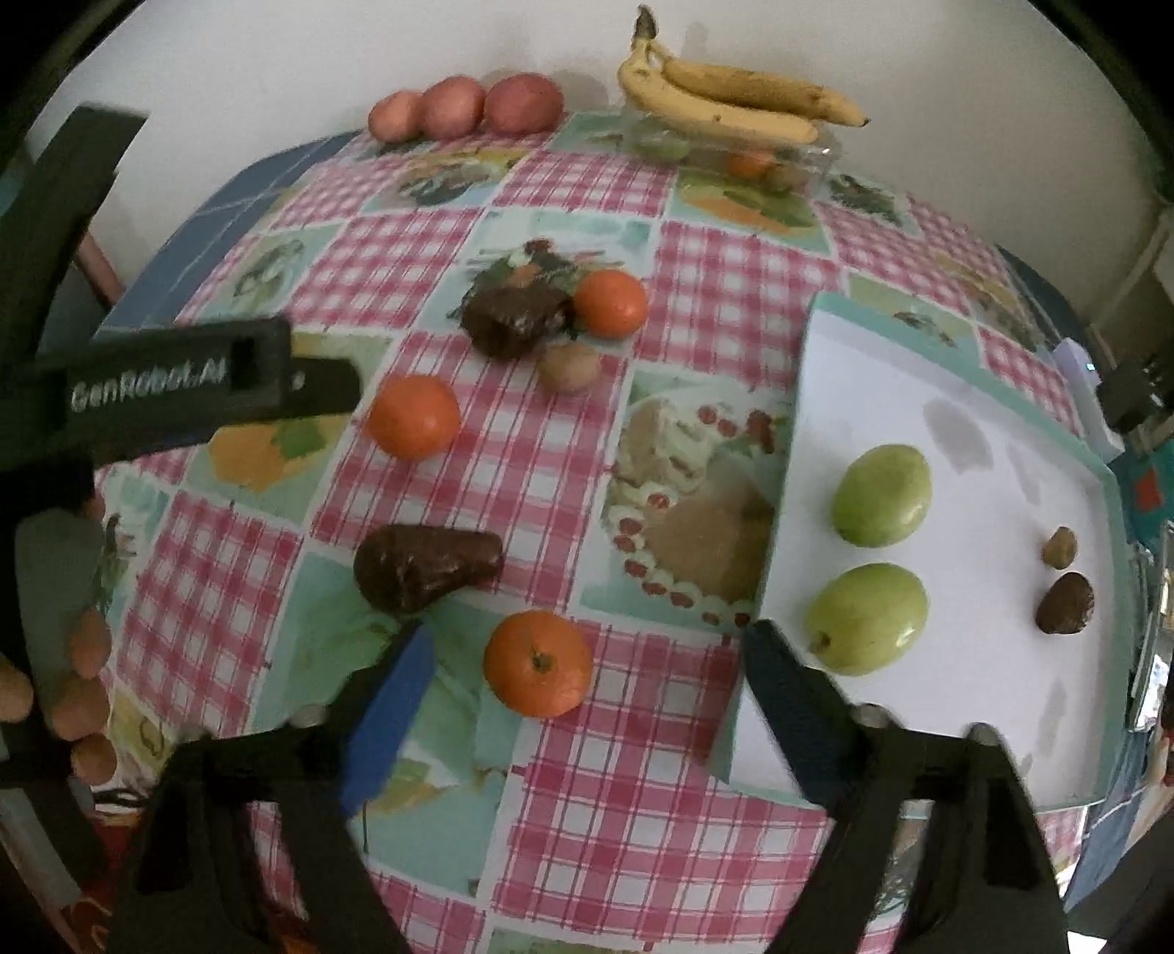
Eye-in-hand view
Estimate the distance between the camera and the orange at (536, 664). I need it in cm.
13.2
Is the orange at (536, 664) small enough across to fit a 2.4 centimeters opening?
No
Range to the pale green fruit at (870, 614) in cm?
12.4
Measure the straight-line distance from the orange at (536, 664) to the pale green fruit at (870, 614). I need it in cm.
11.0
